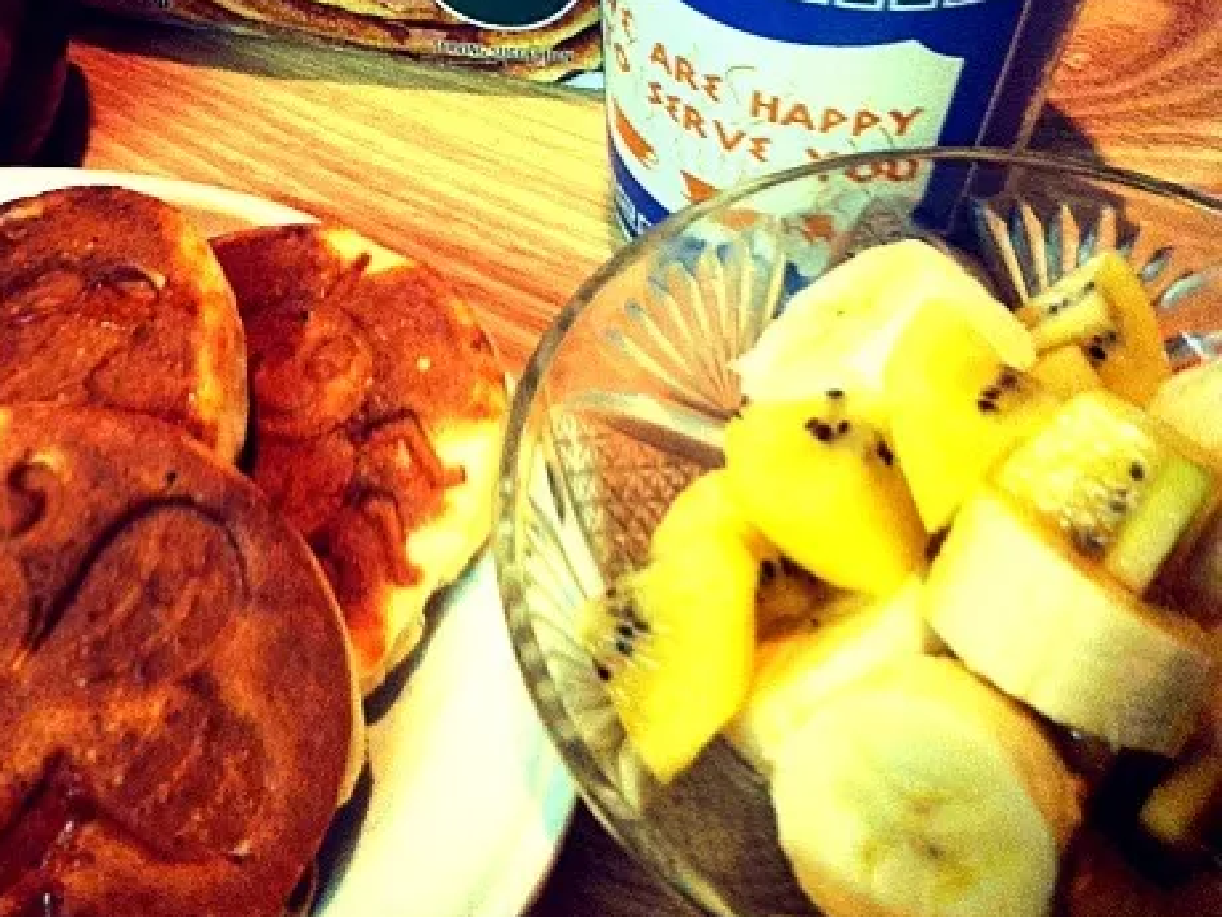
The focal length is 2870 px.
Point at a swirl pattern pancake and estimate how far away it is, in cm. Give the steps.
Pixel: (370, 418)
Endpoints: (317, 227), (418, 641)
Apparent span = sqrt((418 - 317)**2 + (641 - 227)**2) = 426 px
Real span ~ 6.0 cm
Distance from the camera = focal length * real span / apparent span = 2870 * 6.0 / 426 = 40.4 cm
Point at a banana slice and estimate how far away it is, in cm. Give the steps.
Pixel: (870, 322)
Endpoints: (737, 362), (989, 291)
Apparent span = sqrt((989 - 737)**2 + (362 - 291)**2) = 262 px
Real span ~ 3.7 cm
Distance from the camera = focal length * real span / apparent span = 2870 * 3.7 / 262 = 40.5 cm
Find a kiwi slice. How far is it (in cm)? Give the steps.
Pixel: (1109, 485)
Endpoints: (1032, 437), (1183, 535)
Apparent span = sqrt((1183 - 1032)**2 + (535 - 437)**2) = 180 px
Real span ~ 2.3 cm
Distance from the camera = focal length * real span / apparent span = 2870 * 2.3 / 180 = 36.7 cm
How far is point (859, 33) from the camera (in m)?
0.398
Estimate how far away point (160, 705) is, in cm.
36.3
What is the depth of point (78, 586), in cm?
36.9
